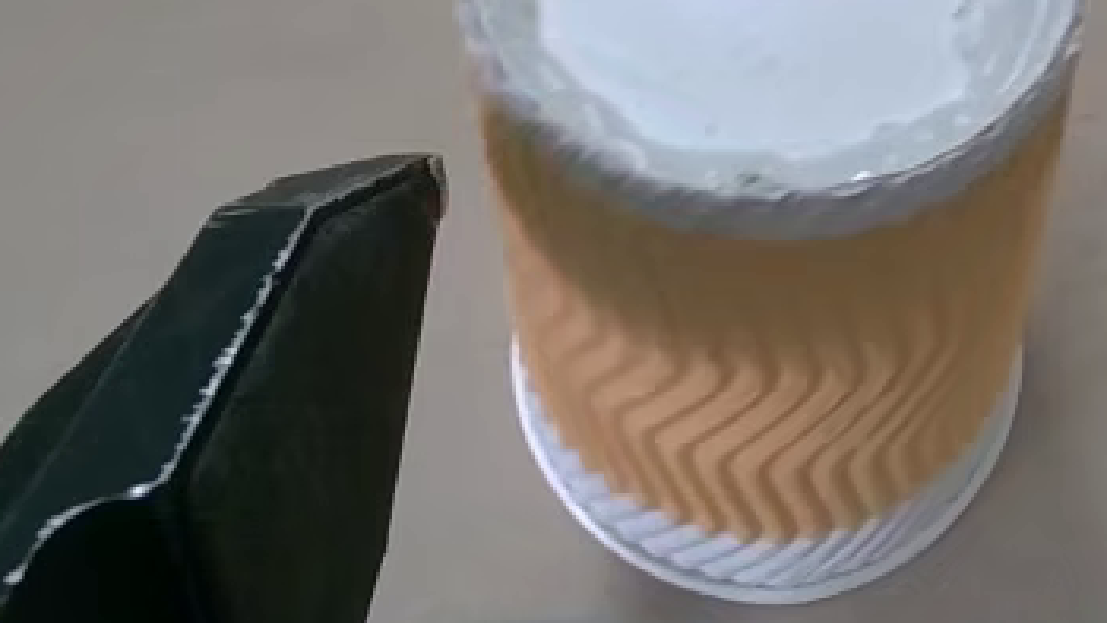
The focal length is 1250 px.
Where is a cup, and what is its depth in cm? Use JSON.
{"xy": [776, 169], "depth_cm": 10.0}
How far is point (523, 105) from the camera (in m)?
0.103
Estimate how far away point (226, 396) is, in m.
0.063
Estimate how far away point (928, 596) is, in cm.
15.6
